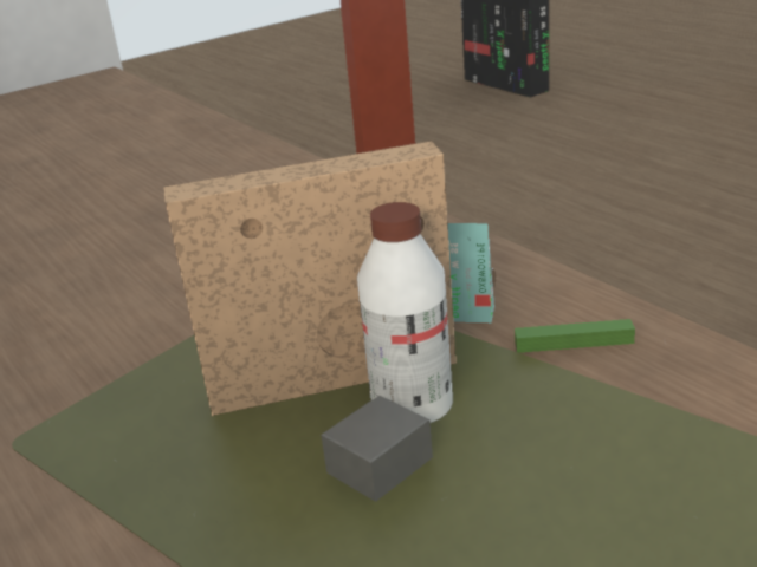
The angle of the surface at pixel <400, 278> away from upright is 27°.
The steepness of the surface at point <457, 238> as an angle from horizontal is 90°.
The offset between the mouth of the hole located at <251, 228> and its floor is 0.7 centimeters.
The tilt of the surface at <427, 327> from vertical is 0°.
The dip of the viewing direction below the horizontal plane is 28°.
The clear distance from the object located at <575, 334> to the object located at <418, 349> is 6.4 centimeters.
